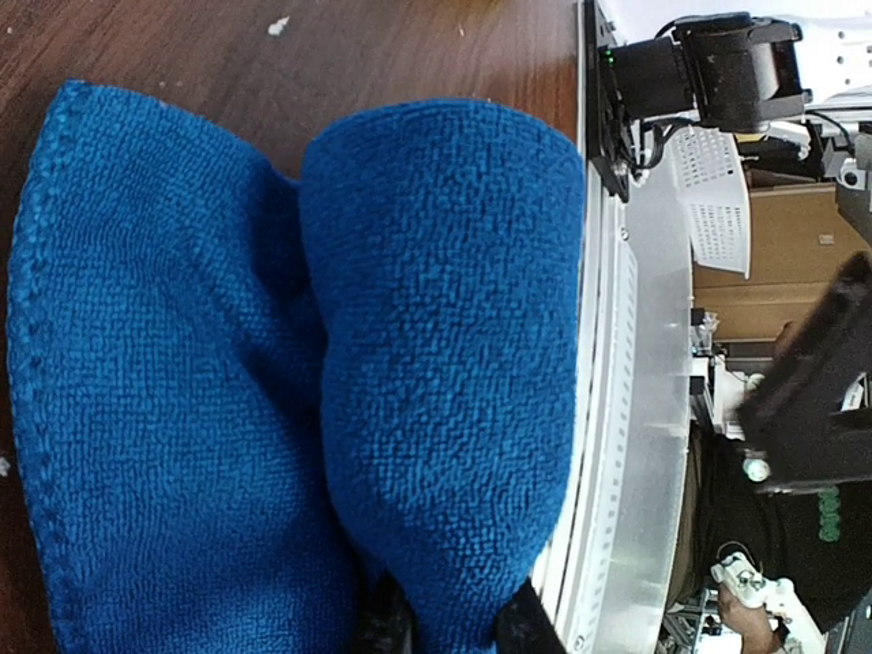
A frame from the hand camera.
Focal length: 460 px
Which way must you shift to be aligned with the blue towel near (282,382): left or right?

left

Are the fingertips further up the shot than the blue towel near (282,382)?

no

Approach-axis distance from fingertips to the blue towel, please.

0.7cm

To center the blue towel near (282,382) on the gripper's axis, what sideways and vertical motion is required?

3.2cm left; 4.6cm up

